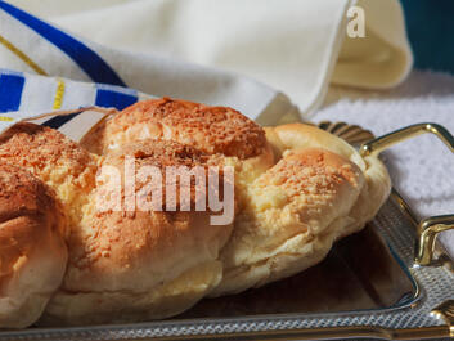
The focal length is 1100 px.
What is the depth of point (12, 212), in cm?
55.9
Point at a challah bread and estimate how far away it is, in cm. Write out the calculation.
Location: (268, 183)
Endpoints: (118, 113), (358, 229)
Size in pixels = √((358 - 118)² + (229 - 113)²) = 267 px
Real size ≈ 15.0 cm
Depth = focal length × real size / size in pixels = 1100 × 15.0 / 267 = 61.8 cm
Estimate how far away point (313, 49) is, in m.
0.898
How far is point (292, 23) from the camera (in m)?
0.895
